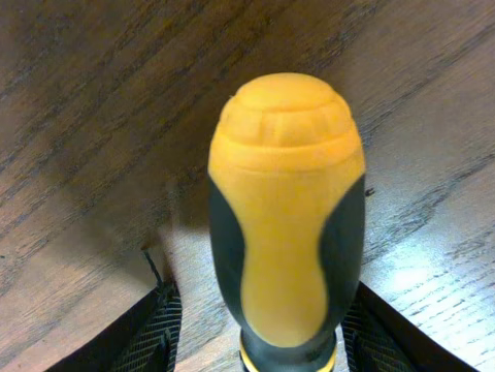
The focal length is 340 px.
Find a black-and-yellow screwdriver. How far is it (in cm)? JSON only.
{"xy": [286, 153], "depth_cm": 6.0}
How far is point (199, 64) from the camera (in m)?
0.068
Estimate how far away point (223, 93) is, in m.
0.070
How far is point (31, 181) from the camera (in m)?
0.080
